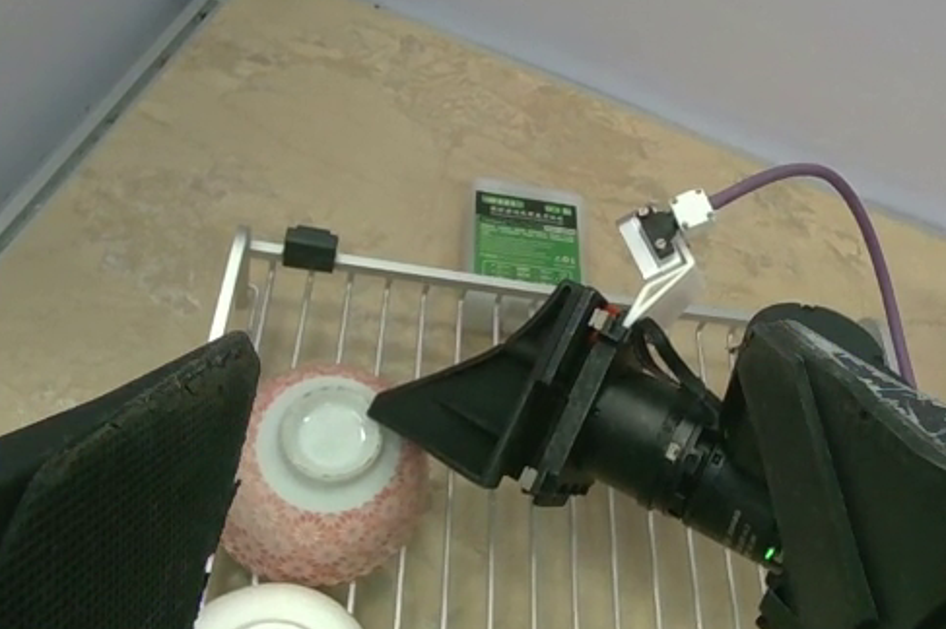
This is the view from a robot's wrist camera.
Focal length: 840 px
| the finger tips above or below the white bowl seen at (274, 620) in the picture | Above |
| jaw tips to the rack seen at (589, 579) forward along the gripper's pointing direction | 8.6 centimeters |
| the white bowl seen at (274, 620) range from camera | 35.6 centimeters |
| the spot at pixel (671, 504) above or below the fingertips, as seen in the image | Below |
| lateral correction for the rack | Right |
